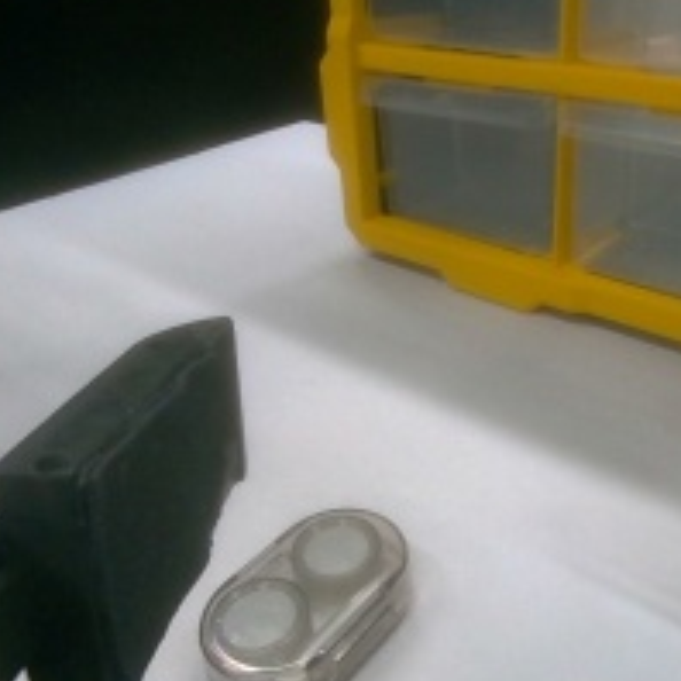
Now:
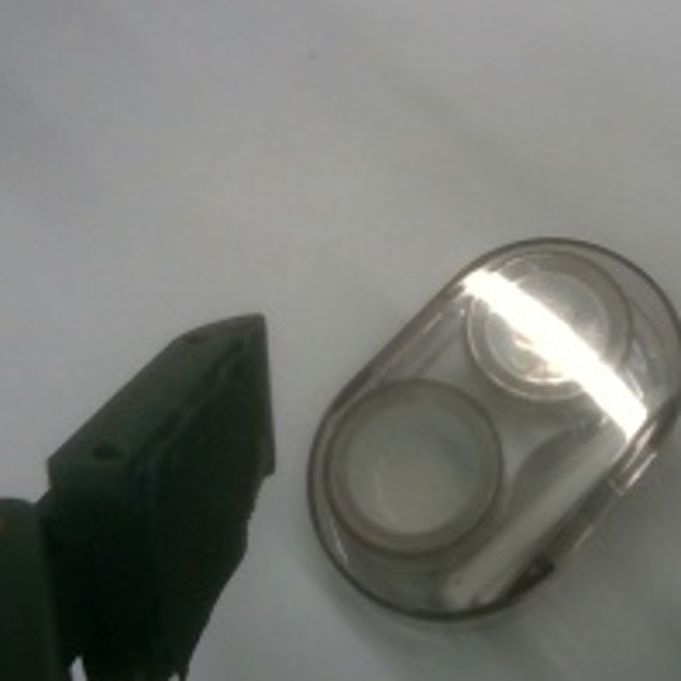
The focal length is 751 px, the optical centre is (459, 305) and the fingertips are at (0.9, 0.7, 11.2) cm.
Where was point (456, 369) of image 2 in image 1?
[288, 573]
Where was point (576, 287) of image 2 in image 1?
[355, 532]
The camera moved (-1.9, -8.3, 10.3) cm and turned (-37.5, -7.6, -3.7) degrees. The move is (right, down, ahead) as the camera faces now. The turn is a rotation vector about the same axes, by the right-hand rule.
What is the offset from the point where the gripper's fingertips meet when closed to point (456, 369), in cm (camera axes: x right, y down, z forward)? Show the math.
Match in image 1: (288, 573)
Lens distortion: small
Without the rotation = (288, 573) rotated by (37.5, 7.6, 3.7) degrees = (394, 54)
Shift in y = 54 - 369 = -315 px
Pixels from centre = 54 - 305 = -251 px
Depth = (focal length * move down - pixels from centre * move ahead) / shift = (751 * (-8.3) - (-251) * 10.3) / (-315) = (-6233.3 - (-2585.3)) / (-315) = -3648 / (-315) = 11.6 cm
Right of the camera = (x - centre x) * depth / focal length = (456 - 459) * 11.6 / 751 = 0.0 cm
Down from the camera = (y - centre y) * depth / focal length = (369 - 305) * 11.6 / 751 = 1.0 cm
Offset = (right, down, depth) - fingertips = (0.0, 1.0, 11.6) - (0.9, 0.7, 11.2) = (-0.9, 0.3, 0.4) cm
If I closed now, would that point be between the fingertips? yes
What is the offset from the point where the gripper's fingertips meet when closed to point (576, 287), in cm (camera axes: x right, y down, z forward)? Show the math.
Match in image 1: (355, 532)
Lens distortion: small
Without the rotation = (355, 532) rotated by (37.5, 7.6, 3.7) degrees = (460, 17)
Shift in y = 17 - 287 = -270 px
Pixels from centre = 17 - 305 = -288 px
Depth = (focal length * move down - pixels from centre * move ahead) / shift = (751 * (-8.3) - (-288) * 10.3) / (-270) = (-6233.3 - (-2966.4)) / (-270) = -3266.9 / (-270) = 12.1 cm
Right of the camera = (x - centre x) * depth / focal length = (576 - 459) * 12.1 / 751 = 1.9 cm
Down from the camera = (y - centre y) * depth / focal length = (287 - 305) * 12.1 / 751 = -0.3 cm
Offset = (right, down, depth) - fingertips = (1.9, -0.3, 12.1) - (0.9, 0.7, 11.2) = (1.0, -1.0, 0.9) cm
If I closed now, would that point be between the fingertips? maybe
